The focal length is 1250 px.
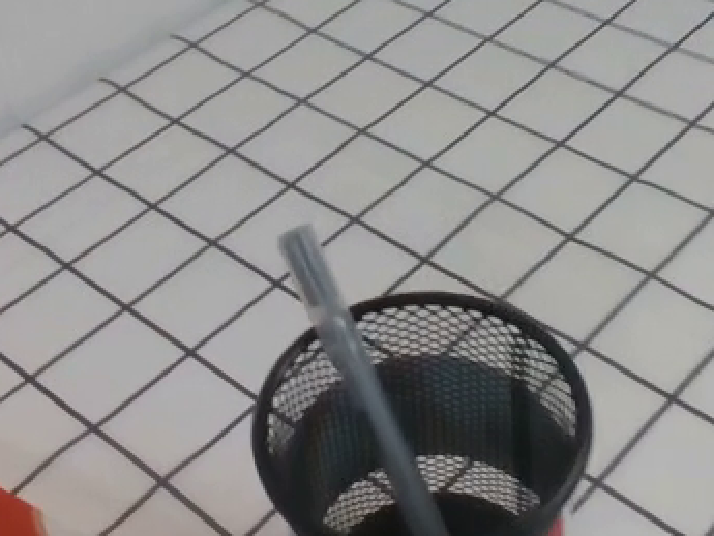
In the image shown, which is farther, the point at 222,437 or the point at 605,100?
the point at 605,100

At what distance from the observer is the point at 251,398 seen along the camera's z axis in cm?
47.4

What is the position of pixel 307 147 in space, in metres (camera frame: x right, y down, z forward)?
(-0.023, -0.056, 0.579)

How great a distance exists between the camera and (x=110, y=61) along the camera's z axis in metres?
0.629

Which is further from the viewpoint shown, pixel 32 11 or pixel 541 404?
pixel 32 11

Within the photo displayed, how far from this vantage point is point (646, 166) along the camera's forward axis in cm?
54.8

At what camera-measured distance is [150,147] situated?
589 mm

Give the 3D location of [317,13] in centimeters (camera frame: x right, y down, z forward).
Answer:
(-2.1, -13.5, 66.1)

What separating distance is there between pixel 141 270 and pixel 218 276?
3.3 cm

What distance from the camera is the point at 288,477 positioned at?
12.85 inches

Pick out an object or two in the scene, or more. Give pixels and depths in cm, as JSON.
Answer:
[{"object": "pen", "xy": [357, 379], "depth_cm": 33.5}]

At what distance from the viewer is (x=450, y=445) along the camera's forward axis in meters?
0.385

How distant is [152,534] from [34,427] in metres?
0.072

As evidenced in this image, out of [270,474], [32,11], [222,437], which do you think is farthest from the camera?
[32,11]

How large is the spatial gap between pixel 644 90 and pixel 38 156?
0.287 meters

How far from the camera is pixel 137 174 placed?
57.5 centimetres

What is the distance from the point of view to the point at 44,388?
1.599 ft

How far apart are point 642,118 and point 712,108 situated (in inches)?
1.32
